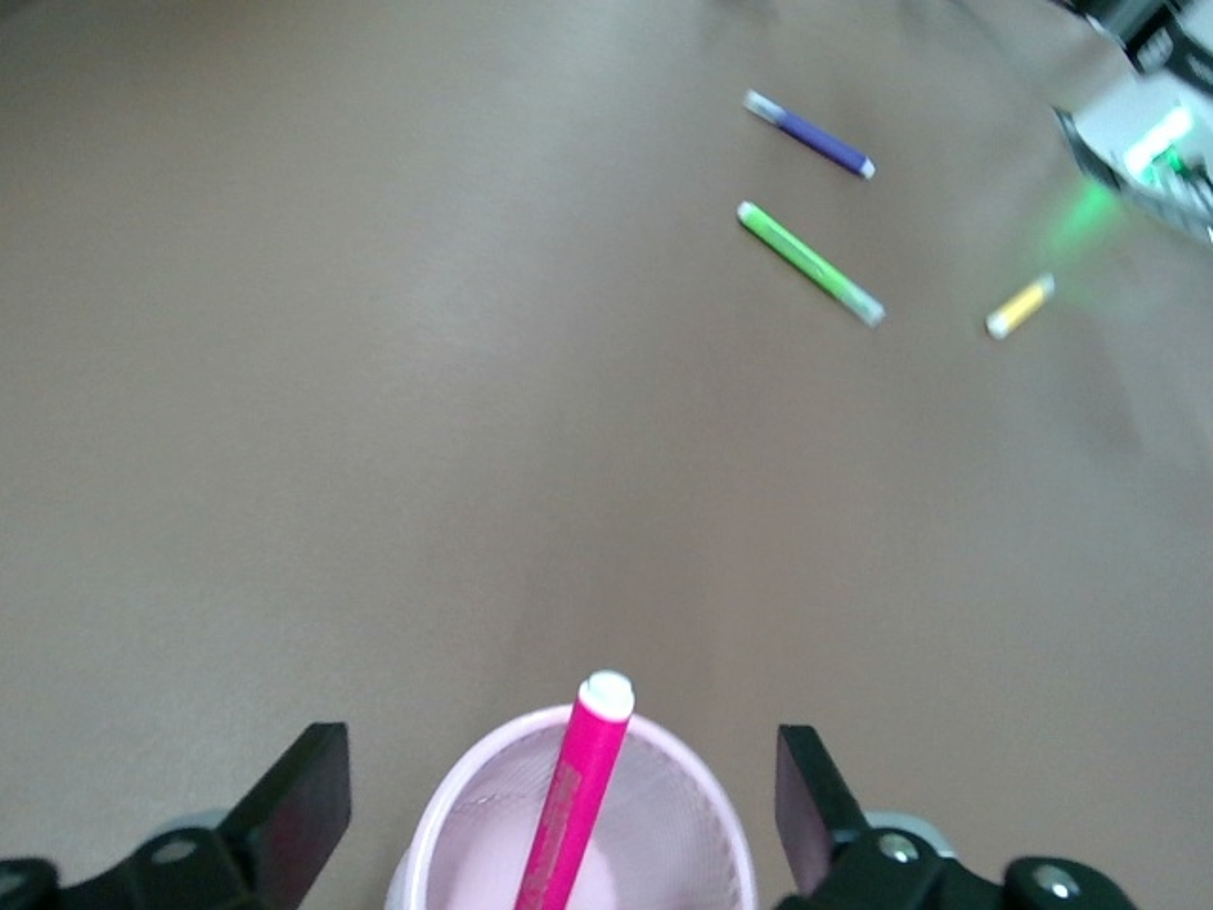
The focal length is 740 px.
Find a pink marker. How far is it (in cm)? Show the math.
Pixel: (603, 706)
Edge pixels: (550, 785), (601, 802)
Size in the image = √((601 - 550)² + (802 - 785)²) = 54 px
Real size ≈ 1.4 cm
Distance from the camera = focal length × real size / size in the image = 740 × 1.4 / 54 = 19.2 cm
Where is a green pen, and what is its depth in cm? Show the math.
Pixel: (751, 217)
Edge pixels: (740, 208), (880, 319)
Size in the image = √((880 - 740)² + (319 - 208)²) = 179 px
Real size ≈ 13.3 cm
Distance from the camera = focal length × real size / size in the image = 740 × 13.3 / 179 = 55.0 cm
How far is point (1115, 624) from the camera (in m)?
0.442
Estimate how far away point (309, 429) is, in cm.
33.7
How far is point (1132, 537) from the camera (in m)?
0.501
